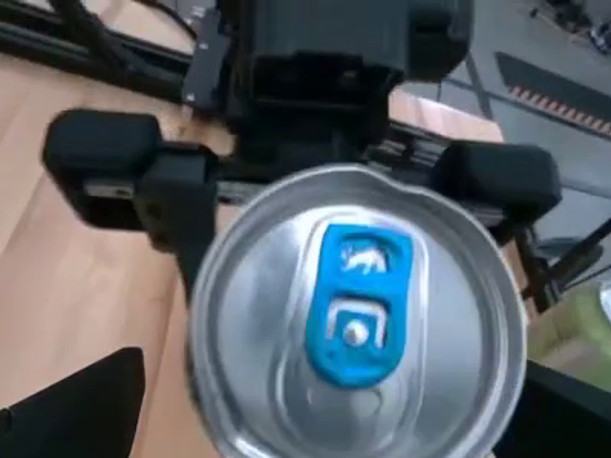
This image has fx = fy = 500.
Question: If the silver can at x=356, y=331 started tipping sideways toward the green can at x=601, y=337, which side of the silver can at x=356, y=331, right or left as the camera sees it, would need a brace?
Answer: Right.

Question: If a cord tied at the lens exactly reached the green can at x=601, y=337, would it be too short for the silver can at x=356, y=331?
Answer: No.

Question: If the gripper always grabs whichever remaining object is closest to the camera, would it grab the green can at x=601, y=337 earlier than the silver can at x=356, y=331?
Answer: No.

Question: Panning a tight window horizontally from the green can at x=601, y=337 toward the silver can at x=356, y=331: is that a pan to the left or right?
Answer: Left.

